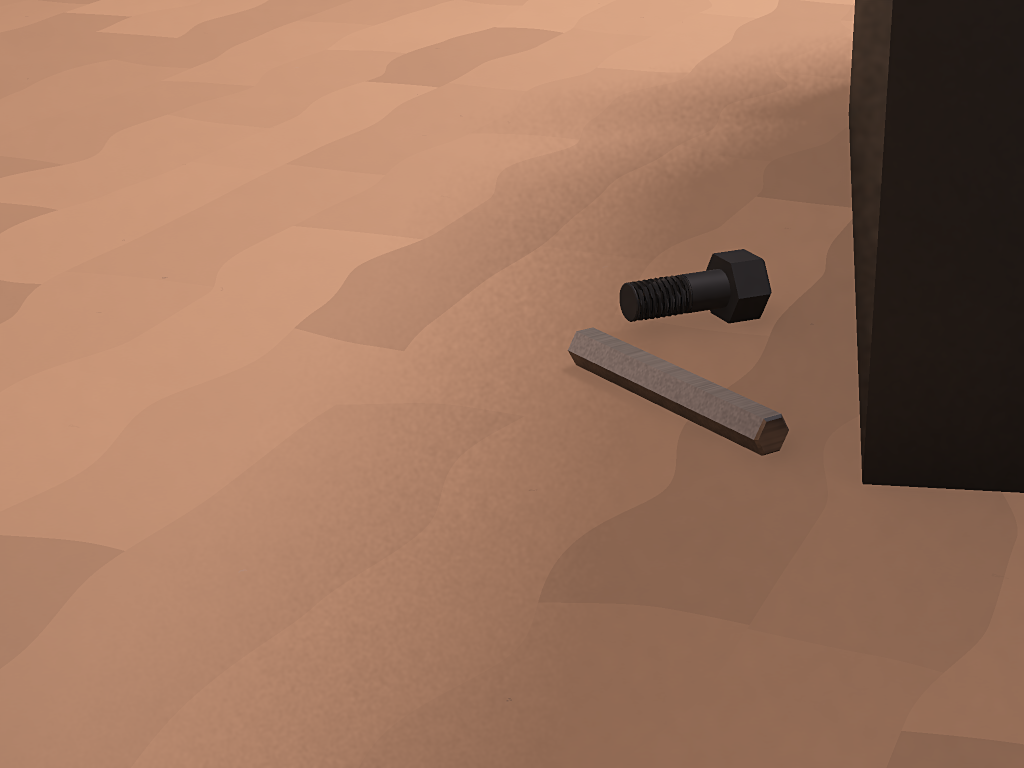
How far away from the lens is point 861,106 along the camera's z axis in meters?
0.43

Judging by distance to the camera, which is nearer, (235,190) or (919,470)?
(919,470)

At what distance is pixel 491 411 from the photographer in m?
0.35

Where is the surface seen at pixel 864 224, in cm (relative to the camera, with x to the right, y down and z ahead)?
(6.6, -3.0, 37.5)

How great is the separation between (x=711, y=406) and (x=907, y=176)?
58 mm

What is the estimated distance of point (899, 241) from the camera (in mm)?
307

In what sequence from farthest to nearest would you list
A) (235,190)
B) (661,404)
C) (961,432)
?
1. (235,190)
2. (661,404)
3. (961,432)

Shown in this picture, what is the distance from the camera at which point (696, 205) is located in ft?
1.56

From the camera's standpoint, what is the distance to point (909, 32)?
29.6 centimetres

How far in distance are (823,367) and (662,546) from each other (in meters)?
0.08

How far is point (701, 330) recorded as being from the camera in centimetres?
39.3

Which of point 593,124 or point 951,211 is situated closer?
point 951,211

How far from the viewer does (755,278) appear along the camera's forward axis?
0.39m

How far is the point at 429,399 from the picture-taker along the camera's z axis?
0.36 m

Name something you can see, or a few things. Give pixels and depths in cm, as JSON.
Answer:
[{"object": "bolt", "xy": [712, 290], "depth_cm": 39.2}]

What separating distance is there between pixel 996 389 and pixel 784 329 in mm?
84

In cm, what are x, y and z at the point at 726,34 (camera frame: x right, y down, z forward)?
(7.2, -11.7, 67.1)

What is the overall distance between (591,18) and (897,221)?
407 millimetres
